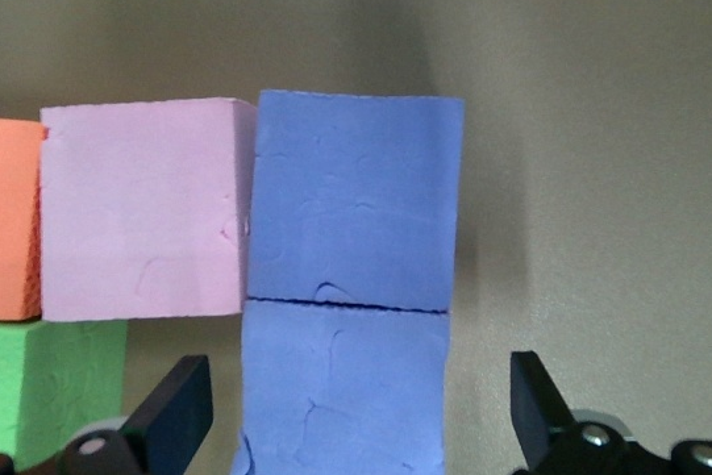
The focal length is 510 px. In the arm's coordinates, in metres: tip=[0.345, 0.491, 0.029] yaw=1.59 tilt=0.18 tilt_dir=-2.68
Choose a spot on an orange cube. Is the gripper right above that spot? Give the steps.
Orange cube: at (4, 219)
Spot straight below the gripper: (361, 359)
Gap right in the picture: about -0.102 m
Gap up in the picture: about 0.047 m
Picture right, in the arm's axes = (cos(yaw), sin(yaw)) = (cos(1.59), sin(1.59)) = (-0.019, 1.000)
Picture up, in the arm's axes = (-sin(yaw), cos(yaw)) = (-1.000, -0.019)
Move = gap right * picture right + gap up * picture up = -0.102 * (-0.019, 1.000) + 0.047 * (-1.000, -0.019) = (-0.045, -0.103) m
Goal = tip + move = (0.345, 0.491) + (-0.045, -0.103) = (0.300, 0.388) m
Length of the move = sqrt((-0.045)^2 + (-0.103)^2) = 0.112 m
Lined up (within 0.02 m)? 0.112 >= 0.02, so no
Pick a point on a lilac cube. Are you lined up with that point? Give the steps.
Lilac cube: at (145, 208)
Spot straight below the gripper: (361, 359)
Gap right in the picture: about -0.059 m
Gap up in the picture: about 0.050 m
Picture right, in the arm's axes = (cos(yaw), sin(yaw)) = (cos(1.59), sin(1.59)) = (-0.019, 1.000)
Picture up, in the arm's axes = (-sin(yaw), cos(yaw)) = (-1.000, -0.019)
Move = gap right * picture right + gap up * picture up = -0.059 * (-0.019, 1.000) + 0.050 * (-1.000, -0.019) = (-0.049, -0.060) m
Goal = tip + move = (0.345, 0.491) + (-0.049, -0.060) = (0.296, 0.431) m
Length of the move = sqrt((-0.049)^2 + (-0.060)^2) = 0.077 m
Lined up (within 0.02 m)? 0.077 >= 0.02, so no
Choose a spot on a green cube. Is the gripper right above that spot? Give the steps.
Green cube: at (50, 388)
Spot straight below the gripper: (361, 359)
Gap right in the picture: about -0.098 m
Gap up in the picture: about -0.007 m
Picture right, in the arm's axes = (cos(yaw), sin(yaw)) = (cos(1.59), sin(1.59)) = (-0.019, 1.000)
Picture up, in the arm's axes = (-sin(yaw), cos(yaw)) = (-1.000, -0.019)
Move = gap right * picture right + gap up * picture up = -0.098 * (-0.019, 1.000) + (-0.007) * (-1.000, -0.019) = (0.009, -0.098) m
Goal = tip + move = (0.345, 0.491) + (0.009, -0.098) = (0.354, 0.393) m
Length of the move = sqrt(0.009^2 + (-0.098)^2) = 0.098 m
Lined up (within 0.02 m)? 0.098 >= 0.02, so no
